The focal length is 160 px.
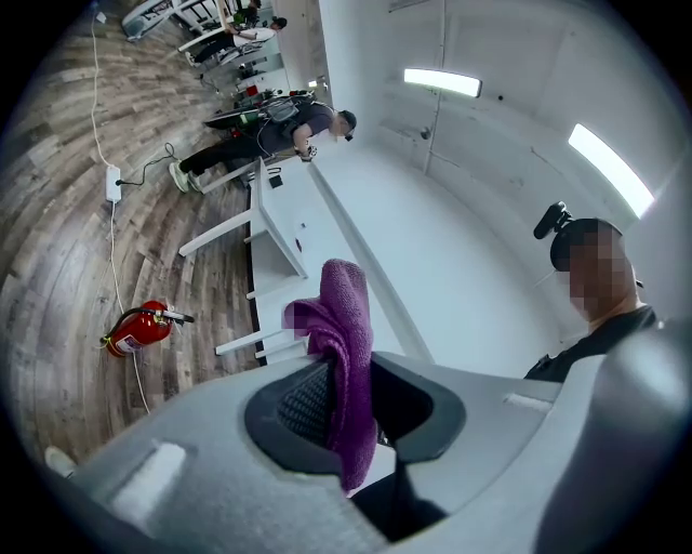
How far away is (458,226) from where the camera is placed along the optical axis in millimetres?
1729

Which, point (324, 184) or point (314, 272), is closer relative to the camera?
point (314, 272)

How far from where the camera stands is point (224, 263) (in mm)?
1413

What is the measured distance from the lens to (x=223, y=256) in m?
1.43

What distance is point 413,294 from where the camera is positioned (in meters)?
1.41

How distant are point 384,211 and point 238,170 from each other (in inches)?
66.51

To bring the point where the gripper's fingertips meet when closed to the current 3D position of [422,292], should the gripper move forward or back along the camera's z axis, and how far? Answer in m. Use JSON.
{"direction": "forward", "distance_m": 1.301}

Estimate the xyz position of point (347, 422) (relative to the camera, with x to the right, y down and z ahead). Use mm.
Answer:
(0, 98, 86)

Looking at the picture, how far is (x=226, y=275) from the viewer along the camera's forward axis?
1.39 m

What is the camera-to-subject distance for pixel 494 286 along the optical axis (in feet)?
4.42

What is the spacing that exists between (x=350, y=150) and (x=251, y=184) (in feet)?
7.06

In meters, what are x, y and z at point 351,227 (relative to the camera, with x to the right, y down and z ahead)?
(0.050, -0.560, 1.950)

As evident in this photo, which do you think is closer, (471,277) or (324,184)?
(471,277)

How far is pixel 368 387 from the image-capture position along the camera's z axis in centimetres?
8.8

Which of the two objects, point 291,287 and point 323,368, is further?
point 291,287

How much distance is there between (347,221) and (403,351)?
5.247ft

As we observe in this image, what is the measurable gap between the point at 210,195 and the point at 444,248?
2690 millimetres

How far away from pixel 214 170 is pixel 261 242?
4.075ft

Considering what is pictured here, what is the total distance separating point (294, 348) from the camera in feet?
4.48

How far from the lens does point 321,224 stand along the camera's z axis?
2.09m

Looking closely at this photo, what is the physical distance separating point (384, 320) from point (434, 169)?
236.8 cm

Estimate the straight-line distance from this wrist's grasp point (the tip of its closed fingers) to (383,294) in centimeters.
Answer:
147.8

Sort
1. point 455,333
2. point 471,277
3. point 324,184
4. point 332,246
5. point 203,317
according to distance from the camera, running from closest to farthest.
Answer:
point 203,317
point 455,333
point 471,277
point 332,246
point 324,184

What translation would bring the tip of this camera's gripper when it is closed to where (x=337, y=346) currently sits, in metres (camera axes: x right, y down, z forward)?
(-0.014, -0.008, -0.014)

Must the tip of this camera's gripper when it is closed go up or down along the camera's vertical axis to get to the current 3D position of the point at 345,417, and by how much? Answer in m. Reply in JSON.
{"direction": "down", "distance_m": 0.041}

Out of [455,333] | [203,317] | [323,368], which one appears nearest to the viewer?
[323,368]

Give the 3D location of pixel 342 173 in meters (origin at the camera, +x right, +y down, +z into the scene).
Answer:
(-0.093, -1.648, 2.450)
